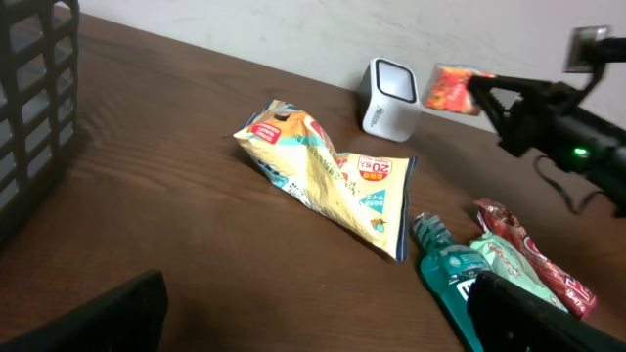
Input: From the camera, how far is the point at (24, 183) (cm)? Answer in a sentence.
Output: The z-distance from the camera to the point at (24, 183) is 20.7 cm.
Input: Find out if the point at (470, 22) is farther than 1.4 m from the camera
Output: No.
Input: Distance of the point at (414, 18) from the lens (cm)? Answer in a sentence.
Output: Measured from the camera, the point at (414, 18) is 54.9 cm away.
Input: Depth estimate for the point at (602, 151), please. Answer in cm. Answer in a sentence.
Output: In camera coordinates, the point at (602, 151) has a depth of 30.1 cm.
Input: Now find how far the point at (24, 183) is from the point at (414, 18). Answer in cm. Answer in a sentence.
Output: A string stretched from the point at (414, 18) to the point at (24, 183) would measure 57.3 cm.
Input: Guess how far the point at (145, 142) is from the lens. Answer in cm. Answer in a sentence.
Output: The camera sees the point at (145, 142) at a depth of 33.3 cm.
